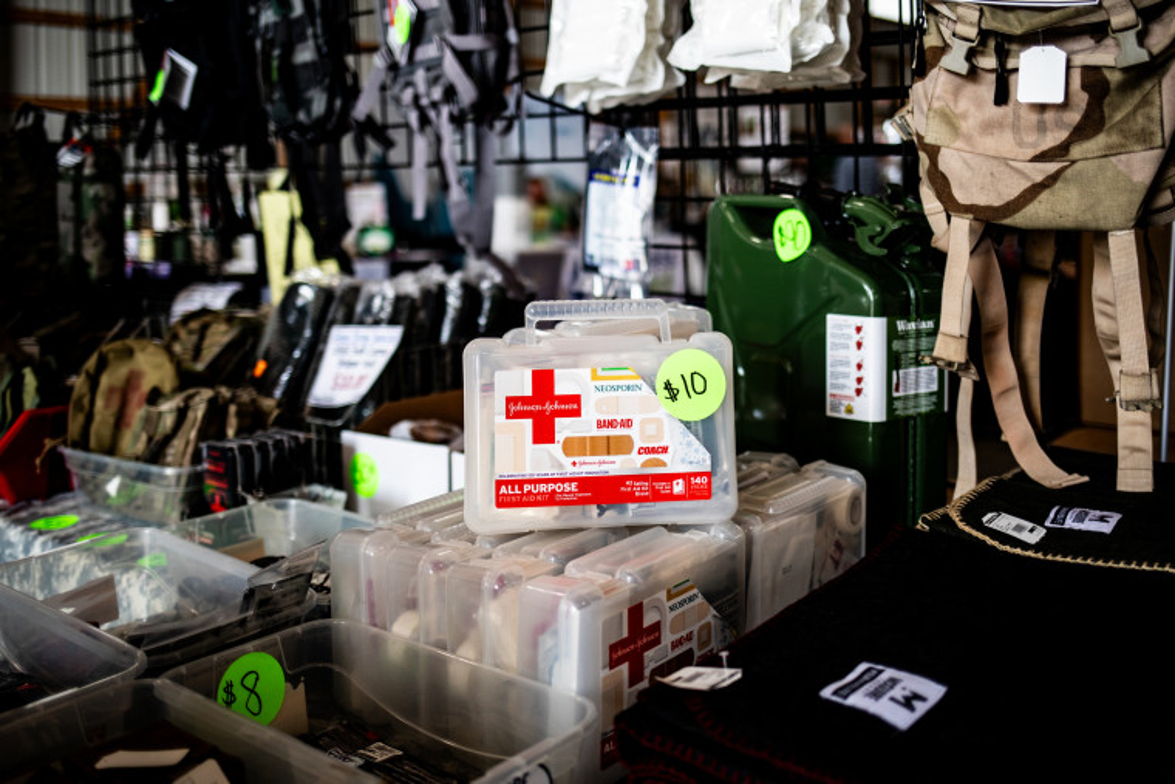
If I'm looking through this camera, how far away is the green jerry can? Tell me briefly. Around 1.90 meters.
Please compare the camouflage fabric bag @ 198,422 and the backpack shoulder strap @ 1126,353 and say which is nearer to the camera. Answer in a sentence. That's the backpack shoulder strap.
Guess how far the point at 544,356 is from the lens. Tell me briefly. 1.61 meters or so.
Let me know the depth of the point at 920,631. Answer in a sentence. It's 1.48 meters away.
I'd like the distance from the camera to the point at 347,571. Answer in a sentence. It's roughly 1.67 meters from the lens.
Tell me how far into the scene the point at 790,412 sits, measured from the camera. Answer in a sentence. It's roughly 1.97 meters from the lens.
